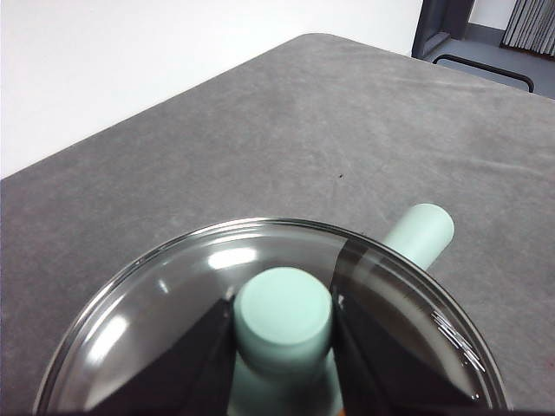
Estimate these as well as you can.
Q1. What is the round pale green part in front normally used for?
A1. It is normally used for gripping and lifting the cover it is attached to.

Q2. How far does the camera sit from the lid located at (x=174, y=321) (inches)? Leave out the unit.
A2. 7.0

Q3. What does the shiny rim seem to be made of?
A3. It seems to be made of metal.

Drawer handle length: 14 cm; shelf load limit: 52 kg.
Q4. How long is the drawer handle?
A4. The drawer handle is 14 cm long.

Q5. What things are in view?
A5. There is a clear lid with a pale green knob, a pale green cylindrical piece behind it, and a dark grey tabletop.

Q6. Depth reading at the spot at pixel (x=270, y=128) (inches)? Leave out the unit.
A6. 20.5

